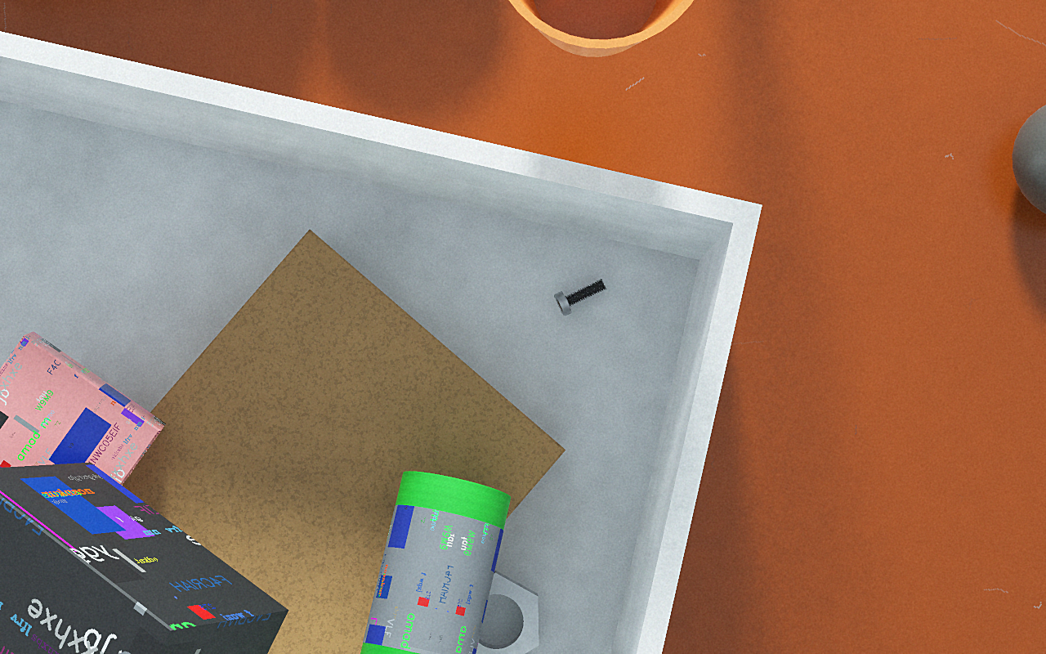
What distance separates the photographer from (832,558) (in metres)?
1.027

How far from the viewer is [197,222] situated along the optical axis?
103.3cm

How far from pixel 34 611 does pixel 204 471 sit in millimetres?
143

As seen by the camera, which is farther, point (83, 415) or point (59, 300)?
point (59, 300)

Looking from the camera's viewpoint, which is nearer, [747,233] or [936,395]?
[747,233]

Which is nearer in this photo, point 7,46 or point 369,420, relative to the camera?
point 7,46

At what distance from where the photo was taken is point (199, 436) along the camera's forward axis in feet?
3.227

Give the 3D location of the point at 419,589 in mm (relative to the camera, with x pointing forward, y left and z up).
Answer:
(926, 44, -111)

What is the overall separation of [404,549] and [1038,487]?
0.308m

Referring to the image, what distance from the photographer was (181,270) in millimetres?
1032

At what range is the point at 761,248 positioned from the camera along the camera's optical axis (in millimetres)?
1035

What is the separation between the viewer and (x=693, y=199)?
866 mm

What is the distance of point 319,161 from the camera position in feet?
3.230

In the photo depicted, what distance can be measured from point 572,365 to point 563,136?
10.9cm

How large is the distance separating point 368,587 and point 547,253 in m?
0.179

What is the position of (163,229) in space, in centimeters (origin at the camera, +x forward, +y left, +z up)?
(103.3, 16.9, 4.6)

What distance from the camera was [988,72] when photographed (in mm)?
1040

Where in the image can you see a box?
(324, 441)
